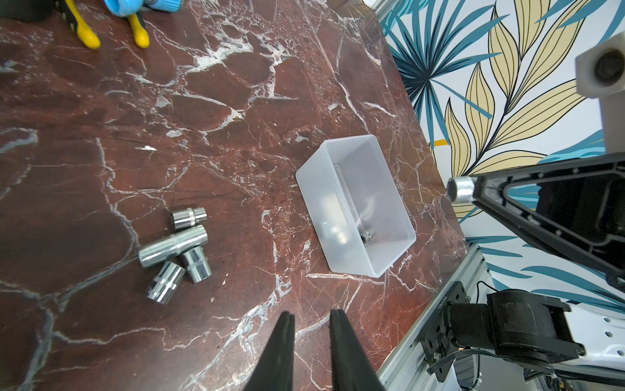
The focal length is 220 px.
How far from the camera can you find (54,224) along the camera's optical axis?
5.82 inches

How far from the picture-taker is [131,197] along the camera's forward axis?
17.8 centimetres

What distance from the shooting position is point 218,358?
182mm

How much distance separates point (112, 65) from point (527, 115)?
29.56 inches

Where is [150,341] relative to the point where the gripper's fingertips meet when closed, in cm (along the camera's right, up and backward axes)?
(-11.8, -5.0, -6.5)

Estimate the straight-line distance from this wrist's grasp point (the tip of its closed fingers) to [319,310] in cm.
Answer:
17.4

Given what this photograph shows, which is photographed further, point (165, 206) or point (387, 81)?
point (387, 81)

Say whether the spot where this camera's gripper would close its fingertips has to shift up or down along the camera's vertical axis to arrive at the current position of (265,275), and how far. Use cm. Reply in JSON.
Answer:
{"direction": "down", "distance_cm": 2.7}

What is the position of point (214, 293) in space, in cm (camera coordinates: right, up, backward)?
(-8.6, -8.2, -19.4)

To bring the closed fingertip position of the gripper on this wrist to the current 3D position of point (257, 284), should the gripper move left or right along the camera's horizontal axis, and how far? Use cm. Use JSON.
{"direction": "left", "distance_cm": 5.4}

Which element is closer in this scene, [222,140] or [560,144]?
[222,140]

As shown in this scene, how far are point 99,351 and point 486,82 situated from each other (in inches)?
31.37

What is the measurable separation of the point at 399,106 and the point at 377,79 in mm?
92

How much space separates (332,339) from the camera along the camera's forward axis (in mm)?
83

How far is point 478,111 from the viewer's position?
1.877 ft

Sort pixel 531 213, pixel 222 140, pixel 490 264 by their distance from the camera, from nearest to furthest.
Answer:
1. pixel 531 213
2. pixel 222 140
3. pixel 490 264

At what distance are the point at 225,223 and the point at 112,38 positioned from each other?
19.1 centimetres

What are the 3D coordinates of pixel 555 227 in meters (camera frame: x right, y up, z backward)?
(0.154, -0.019, -0.138)

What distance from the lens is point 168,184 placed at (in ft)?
0.646

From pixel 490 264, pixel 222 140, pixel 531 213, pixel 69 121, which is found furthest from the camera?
pixel 490 264

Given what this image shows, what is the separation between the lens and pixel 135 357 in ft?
0.503

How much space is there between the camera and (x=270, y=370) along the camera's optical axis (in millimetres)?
62

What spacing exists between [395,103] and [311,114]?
1.048 ft

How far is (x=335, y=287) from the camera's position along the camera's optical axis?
0.276m

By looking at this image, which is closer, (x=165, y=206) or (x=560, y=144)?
(x=165, y=206)

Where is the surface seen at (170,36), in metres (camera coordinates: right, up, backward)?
(-0.154, 0.162, -0.238)

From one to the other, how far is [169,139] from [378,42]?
626 millimetres
